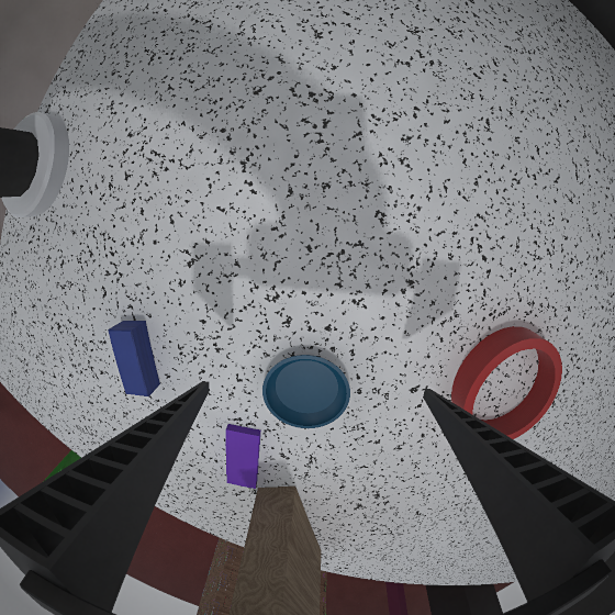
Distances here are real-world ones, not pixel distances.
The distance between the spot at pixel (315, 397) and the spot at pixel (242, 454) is 8.1cm.
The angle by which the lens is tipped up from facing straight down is 17 degrees.
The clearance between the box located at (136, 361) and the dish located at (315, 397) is 8.5cm.
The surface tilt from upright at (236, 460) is 90 degrees.
